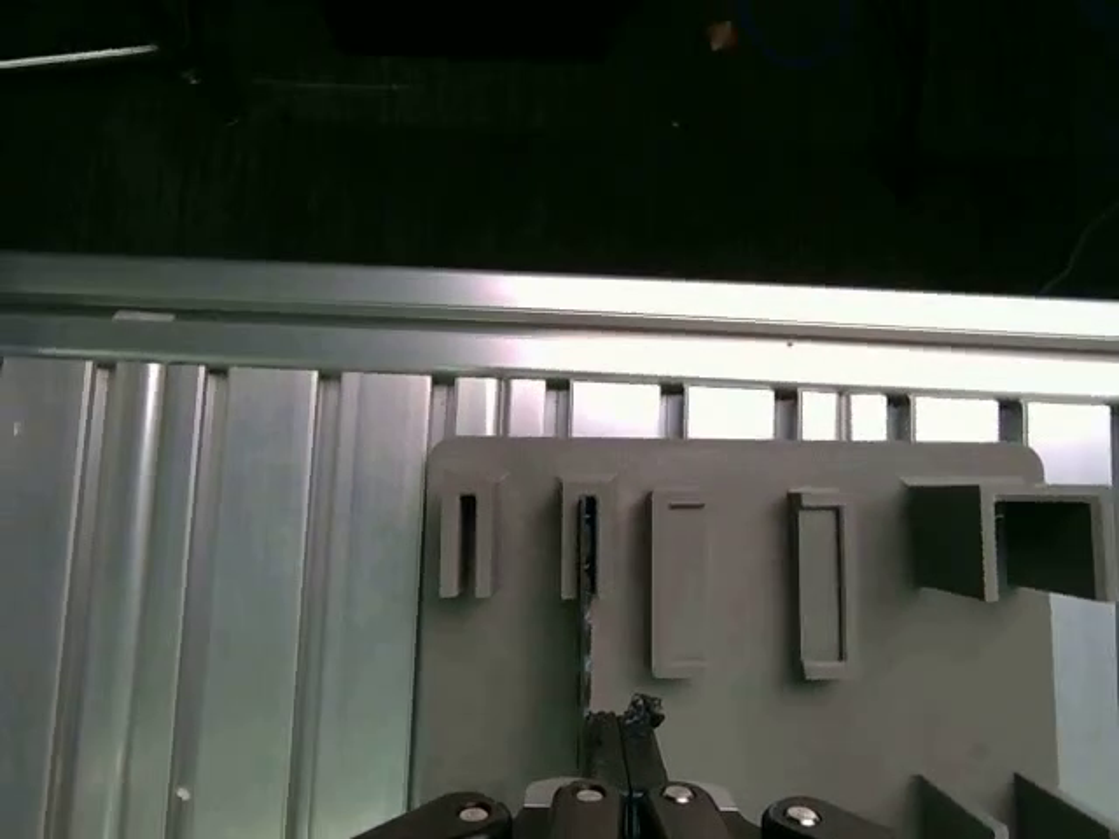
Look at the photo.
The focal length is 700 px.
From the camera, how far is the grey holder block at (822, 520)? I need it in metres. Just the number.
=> 0.222
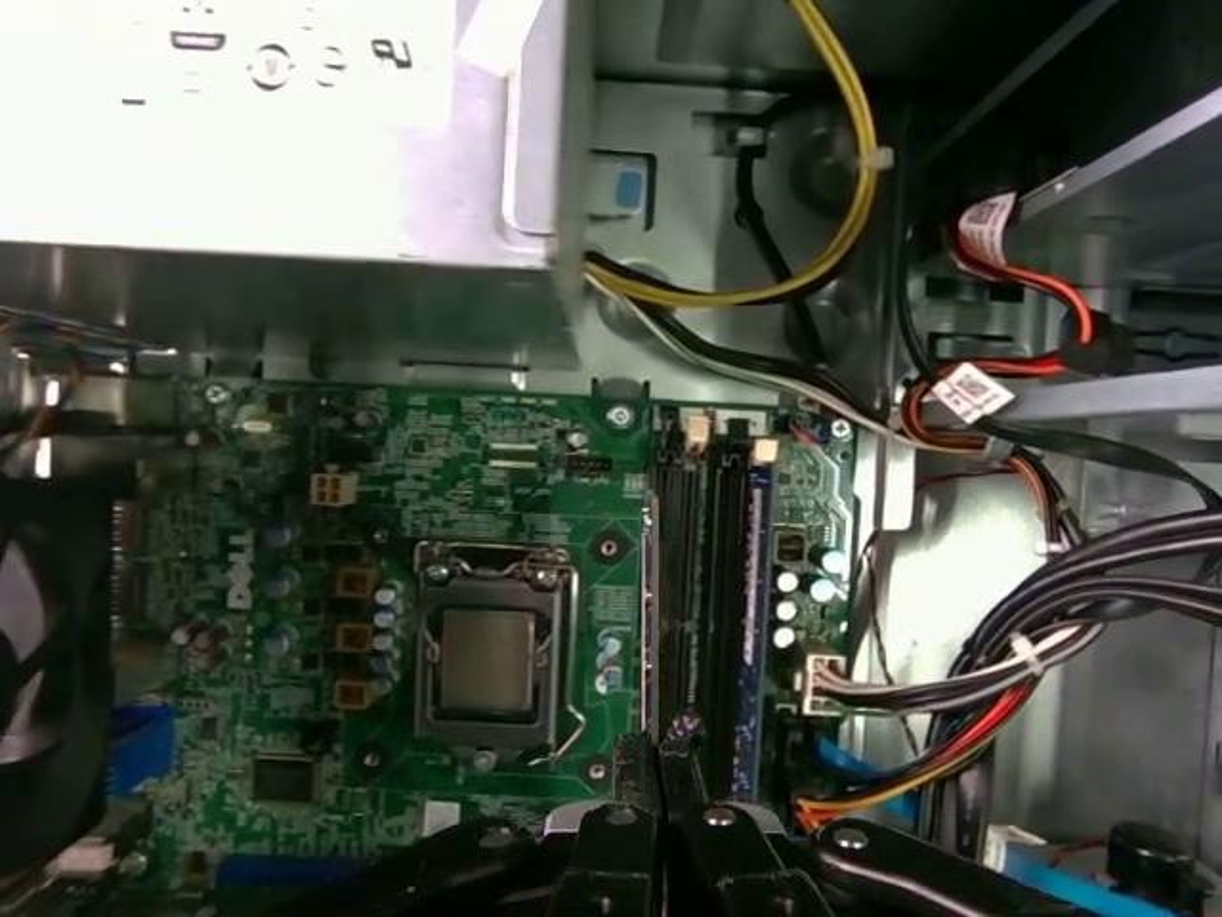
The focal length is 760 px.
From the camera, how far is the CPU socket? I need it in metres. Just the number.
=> 0.246
